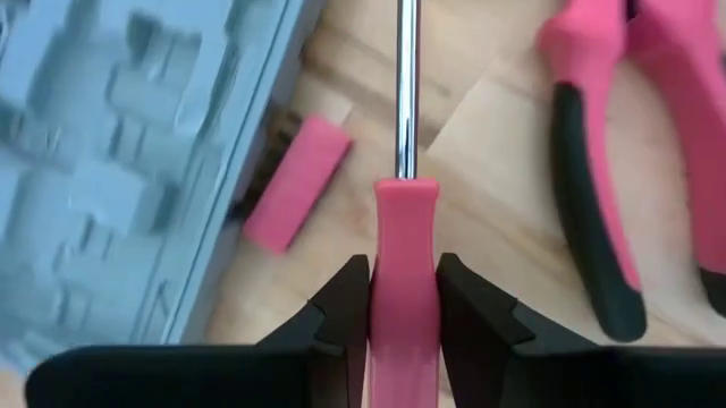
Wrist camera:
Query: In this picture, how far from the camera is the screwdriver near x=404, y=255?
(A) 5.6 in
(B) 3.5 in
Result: (B) 3.5 in
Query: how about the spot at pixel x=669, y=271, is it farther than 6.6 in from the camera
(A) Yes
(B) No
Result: (B) No
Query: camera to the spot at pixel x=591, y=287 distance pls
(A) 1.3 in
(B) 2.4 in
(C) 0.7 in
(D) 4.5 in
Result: (D) 4.5 in
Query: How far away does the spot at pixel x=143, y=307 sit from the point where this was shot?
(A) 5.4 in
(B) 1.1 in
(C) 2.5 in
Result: (A) 5.4 in
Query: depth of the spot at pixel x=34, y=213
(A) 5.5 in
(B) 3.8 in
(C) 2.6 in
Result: (A) 5.5 in
